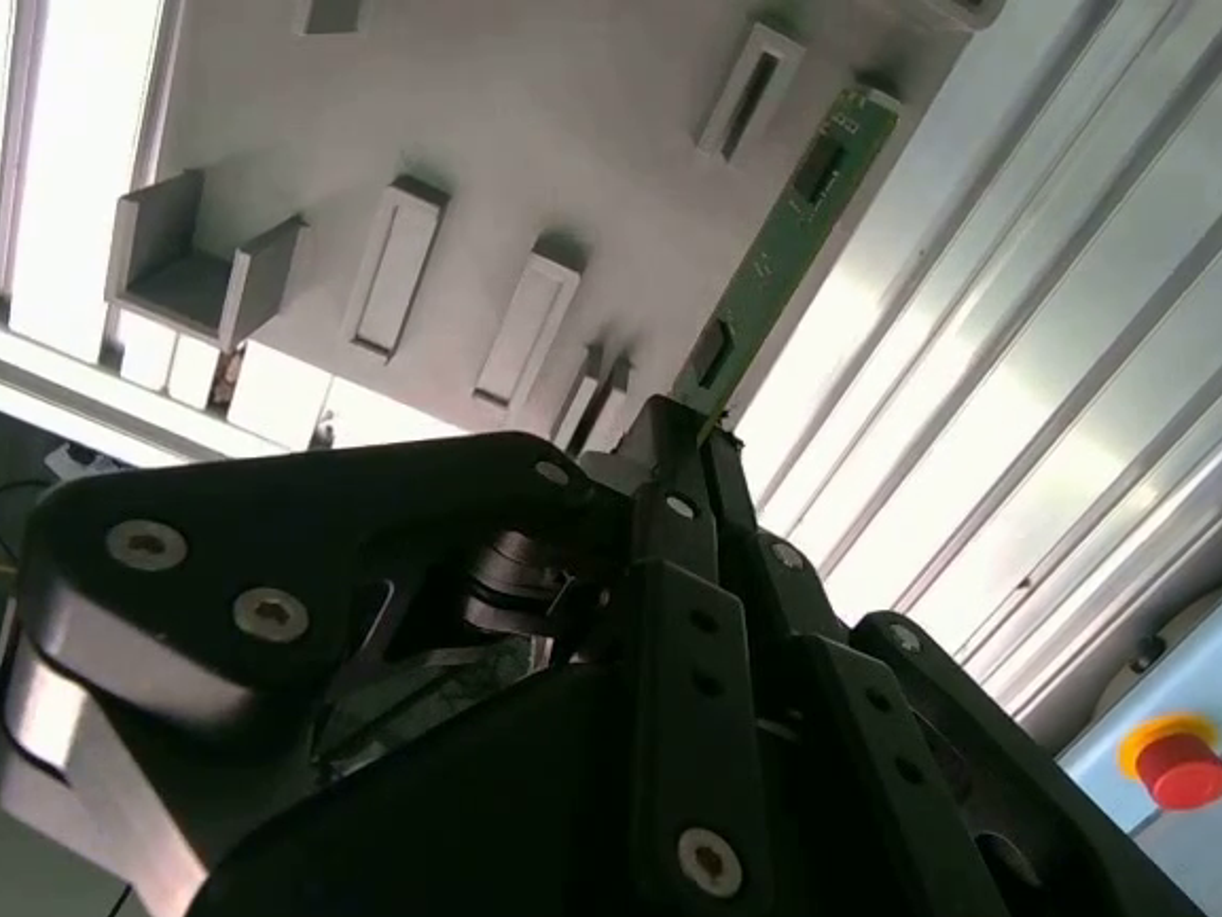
(1) Looking at the red button, how wide is it? Report lengths in meters. No need to be exact. Answer in JSON.
Solution: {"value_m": 0.03}
